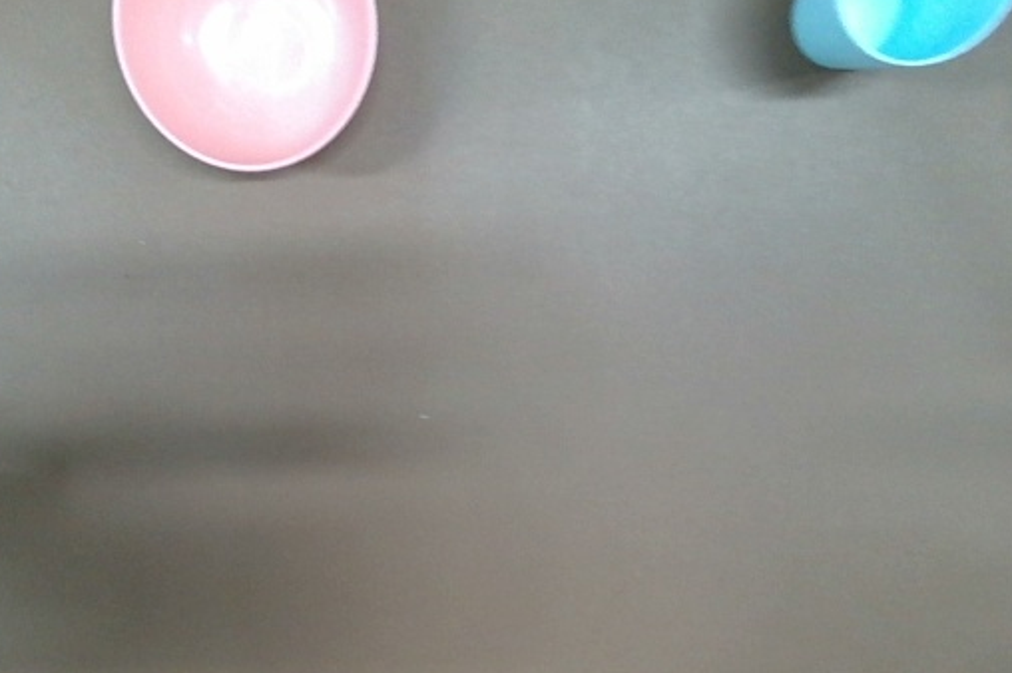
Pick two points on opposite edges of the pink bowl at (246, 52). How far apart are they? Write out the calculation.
Real size: about 13.3 cm
Opposite edges: (120, 64), (373, 64)
Size in pixels = 373 - 120 = 253 px
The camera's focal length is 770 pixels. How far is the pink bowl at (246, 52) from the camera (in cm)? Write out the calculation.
Depth = focal length * real size / size in pixels = 770 * 13.3 / 253 = 40.5 cm
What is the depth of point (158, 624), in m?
0.56
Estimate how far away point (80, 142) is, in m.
0.45
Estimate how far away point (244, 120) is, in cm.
43.1
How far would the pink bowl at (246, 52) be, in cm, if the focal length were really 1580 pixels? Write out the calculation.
Depth = focal length * real size / size in pixels = 1580 * 13.3 / 253 = 83.1 cm
